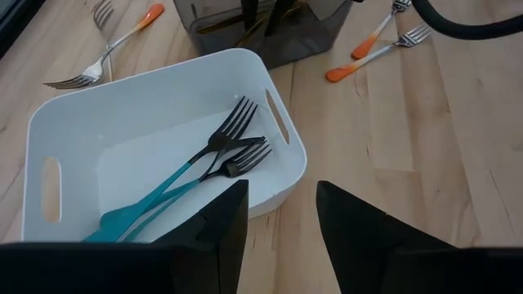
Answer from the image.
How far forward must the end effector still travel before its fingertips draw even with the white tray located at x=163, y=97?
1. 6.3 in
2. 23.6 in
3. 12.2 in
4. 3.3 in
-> 1
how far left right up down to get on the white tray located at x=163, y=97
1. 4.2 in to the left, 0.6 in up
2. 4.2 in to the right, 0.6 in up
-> 1
